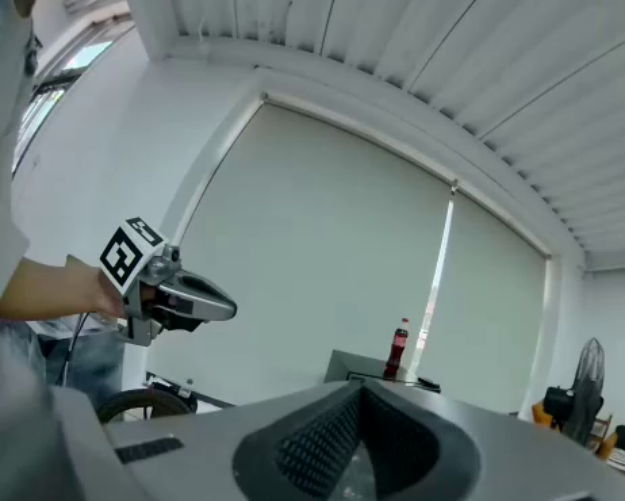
The estimated depth of the surface at (426,252) from the camera is 136.6 cm.
From the viewpoint of this photo, the bottle at (401,347) is 76.0 cm away.
Between the surface at (487,165) and the surface at (514,127), the nearer to the camera turns out to be the surface at (514,127).
The direct distance between the bottle at (401,347) and the surface at (426,252) works out to 87.7 cm.
Seen from the camera, the surface at (392,260) lies at a depth of 133.2 cm.
